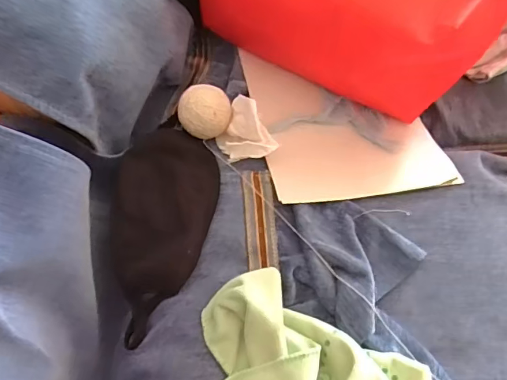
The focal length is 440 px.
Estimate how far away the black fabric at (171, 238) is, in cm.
43.2
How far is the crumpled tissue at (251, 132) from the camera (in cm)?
45.2
